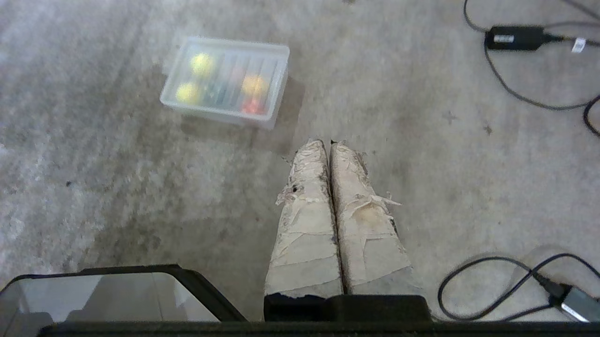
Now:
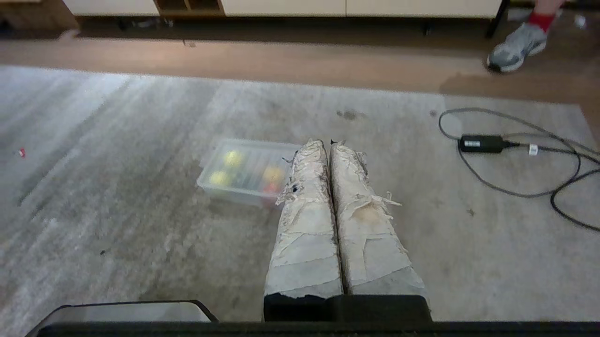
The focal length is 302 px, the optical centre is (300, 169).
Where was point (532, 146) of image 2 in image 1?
[579, 40]
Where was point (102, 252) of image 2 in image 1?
[68, 184]
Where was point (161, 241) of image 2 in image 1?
[132, 169]
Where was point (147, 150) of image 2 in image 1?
[93, 51]
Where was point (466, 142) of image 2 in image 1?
[496, 37]
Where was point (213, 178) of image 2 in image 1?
[180, 92]
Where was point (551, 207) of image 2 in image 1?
[582, 122]
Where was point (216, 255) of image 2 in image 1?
[197, 184]
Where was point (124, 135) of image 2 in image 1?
[59, 29]
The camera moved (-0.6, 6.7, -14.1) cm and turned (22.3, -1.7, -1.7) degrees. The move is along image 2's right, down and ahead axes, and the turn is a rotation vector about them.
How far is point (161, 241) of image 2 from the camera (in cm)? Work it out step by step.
In image 1: (132, 169)
Lens distortion: small
With the camera's turn undone = (132, 169) rotated by (-22.3, 1.7, 1.7) degrees = (130, 286)
Shift in y = 286 − 241 = 45 px
Pixels from centre = 286 − 169 = 117 px
Depth = (focal length × move down − pixels from centre × move ahead) ÷ shift = (302 × 6.7 − 117 × (-14.1)) ÷ 45 = (2023.4 − (-1649.7)) ÷ 45 = 3673.1 ÷ 45 = 81.6 cm
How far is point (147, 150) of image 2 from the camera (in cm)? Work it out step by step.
In image 1: (93, 51)
Lens distortion: small
With the camera's turn undone = (93, 51) rotated by (-22.3, 1.7, 1.7) degrees = (122, 170)
Shift in x = 122 − 147 = -25 px
Pixels from centre = 122 − 300 = -178 px
Depth = (focal length × move right − pixels from centre × move ahead) ÷ shift = (302 × (-0.6) − (-178) × (-14.1)) ÷ (-25) = (-181.2 − 2509.8) ÷ (-25) = -2691 ÷ (-25) = 107.6 cm
